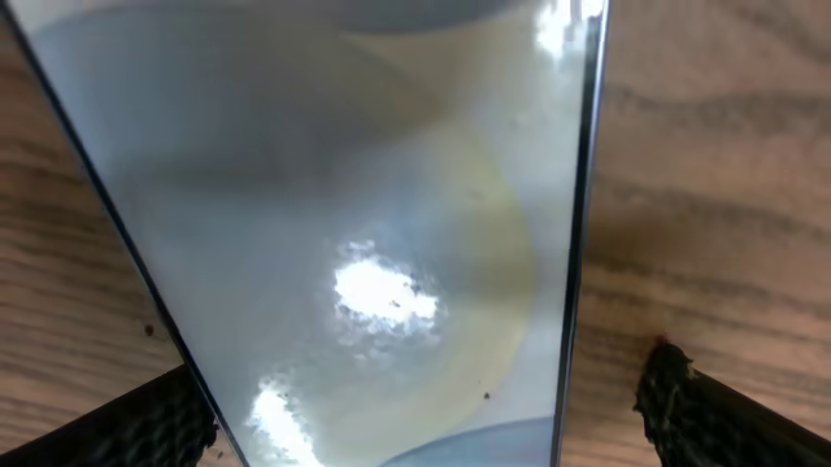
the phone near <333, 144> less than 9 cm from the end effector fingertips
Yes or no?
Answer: Yes.
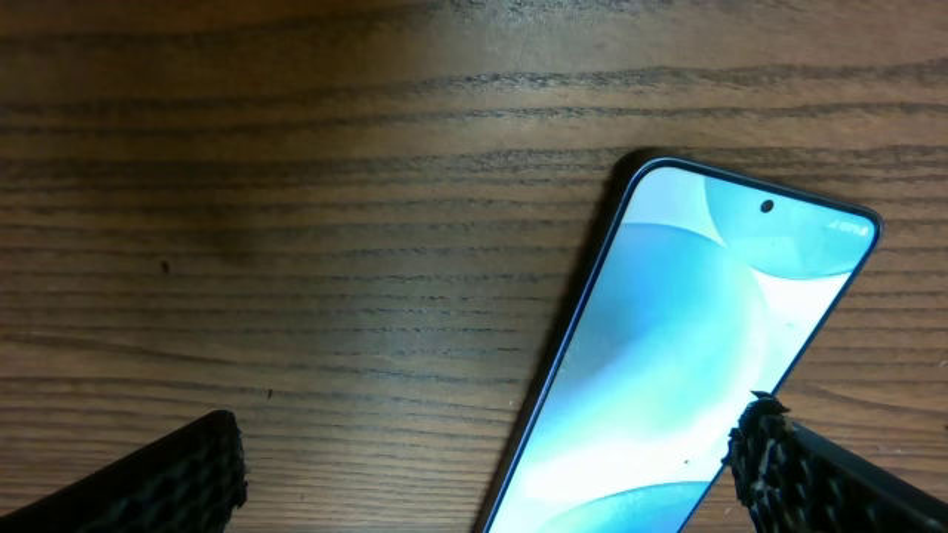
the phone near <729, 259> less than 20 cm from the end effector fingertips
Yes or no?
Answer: Yes.
